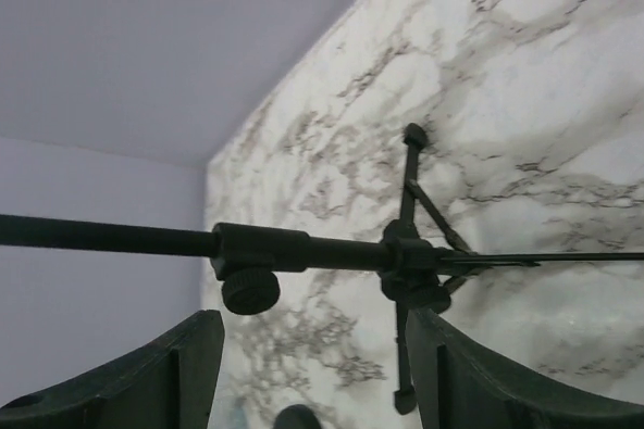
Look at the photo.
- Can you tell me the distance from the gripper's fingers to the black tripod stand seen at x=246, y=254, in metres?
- Roughly 0.038 m
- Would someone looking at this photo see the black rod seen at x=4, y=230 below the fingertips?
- No
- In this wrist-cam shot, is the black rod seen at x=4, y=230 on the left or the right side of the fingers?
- Left
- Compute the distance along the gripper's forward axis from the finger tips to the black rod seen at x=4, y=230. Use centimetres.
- Roughly 1.4 cm
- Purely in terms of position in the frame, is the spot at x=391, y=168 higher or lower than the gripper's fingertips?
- Higher
